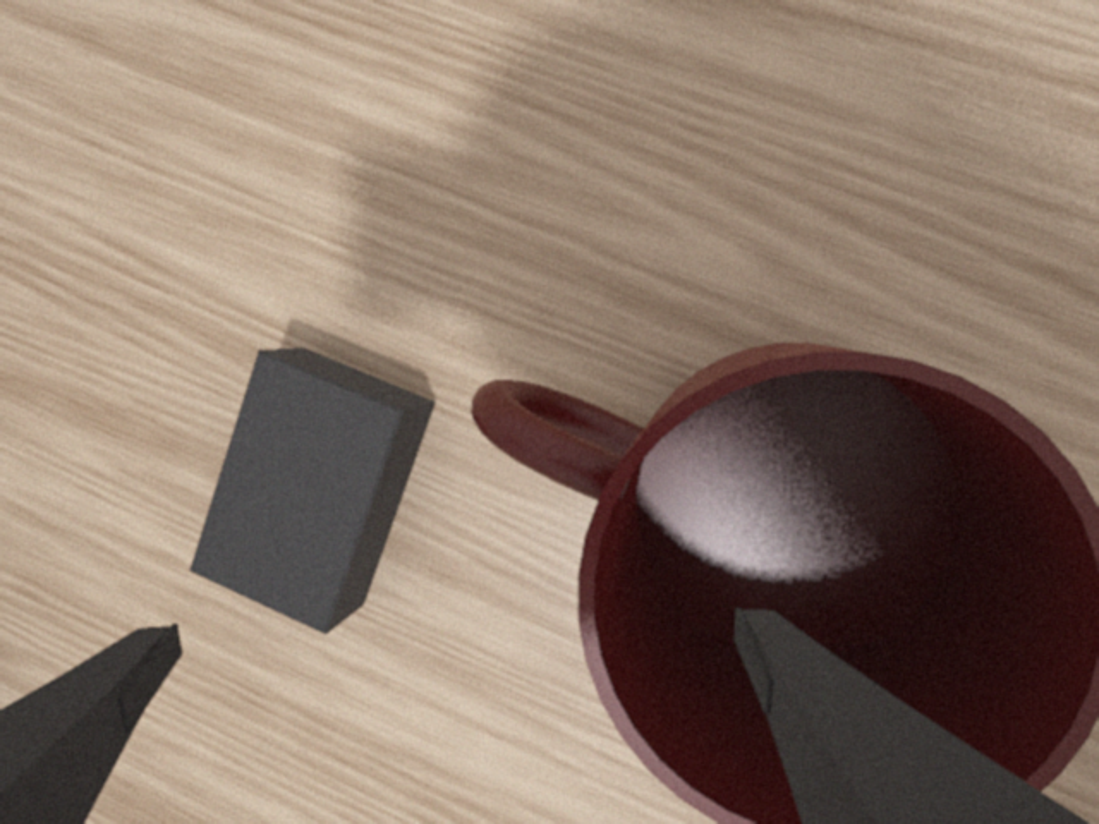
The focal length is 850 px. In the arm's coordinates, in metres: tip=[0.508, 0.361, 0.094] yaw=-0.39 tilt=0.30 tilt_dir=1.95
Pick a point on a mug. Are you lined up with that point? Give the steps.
Mug: at (828, 545)
Going straight down, the gripper lands at: (605, 459)
Error right in the image ≈ 0.060 m
Error up in the image ≈ -0.023 m
Image right, in the arm's axes = (cos(yaw), sin(yaw)) = (cos(-0.39), sin(-0.39)) = (0.925, -0.380)
Image up, in the arm's axes = (-sin(yaw), cos(yaw)) = (0.380, 0.925)
Move = error right · image right + error up · image up = 0.060 · (0.925, -0.380) + (-0.023) · (0.380, 0.925) = (0.047, -0.044) m
Goal = tip + move = (0.508, 0.361) + (0.047, -0.044) = (0.555, 0.317) m
Distance to move = √(0.047² + (-0.044)²) = 0.064 m
Lined up (within 0.02 m)? 0.064 ≥ 0.02, so no
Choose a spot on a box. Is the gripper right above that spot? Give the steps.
Box: at (309, 486)
Going straight down, the gripper lands at: (605, 459)
Error right in the image ≈ -0.076 m
Error up in the image ≈ -0.003 m
Image right, in the arm's axes = (cos(yaw), sin(yaw)) = (cos(-0.39), sin(-0.39)) = (0.925, -0.380)
Image up, in the arm's axes = (-sin(yaw), cos(yaw)) = (0.380, 0.925)
Move = error right · image right + error up · image up = -0.076 · (0.925, -0.380) + (-0.003) · (0.380, 0.925) = (-0.071, 0.026) m
Goal = tip + move = (0.508, 0.361) + (-0.071, 0.026) = (0.437, 0.387) m
Distance to move = √((-0.071)² + 0.026²) = 0.076 m
Lined up (within 0.02 m)? 0.076 ≥ 0.02, so no
